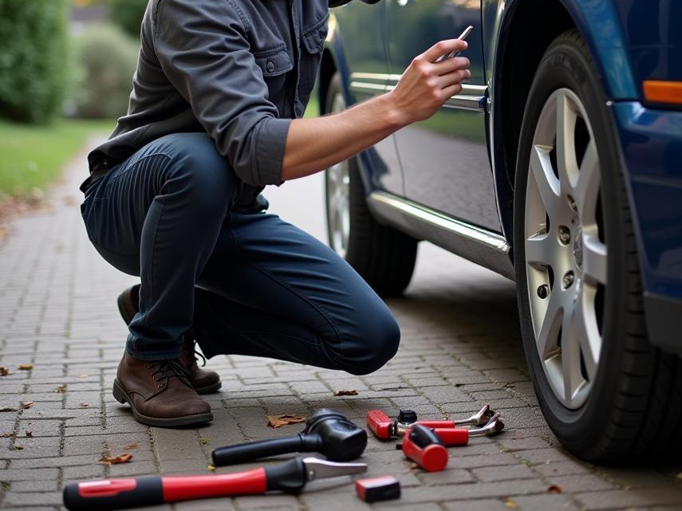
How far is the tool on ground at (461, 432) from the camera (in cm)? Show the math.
Opposite edges: (422, 425), (502, 419)
True size parallel to the image plane ≈ 18.9 cm
Size in pixels = √((502 - 422)² + (425 - 419)²) = 80 px
Focal length ≈ 1270 px
Distance = focal length · true size / size in pixels = 1270 · 18.9 / 80 = 300.0 cm
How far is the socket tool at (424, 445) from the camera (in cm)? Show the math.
Opposite edges: (424, 425), (424, 471)
True size parallel to the image plane ≈ 10.2 cm
Size in pixels = 471 - 425 = 46 px
Distance = focal length · true size / size in pixels = 1270 · 10.2 / 46 = 281.6 cm
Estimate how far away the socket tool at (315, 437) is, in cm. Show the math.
Opposite edges: (213, 450), (367, 444)
True size parallel to the image plane ≈ 34.4 cm
Size in pixels = √((367 - 213)² + (450 - 444)²) = 154 px
Distance = focal length · true size / size in pixels = 1270 · 34.4 / 154 = 283.7 cm
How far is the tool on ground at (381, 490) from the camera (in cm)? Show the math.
Opposite edges: (356, 491), (401, 488)
True size parallel to the image plane ≈ 9.3 cm
Size in pixels = √((401 - 356)² + (491 - 488)²) = 45 px
Distance = focal length · true size / size in pixels = 1270 · 9.3 / 45 = 262.5 cm
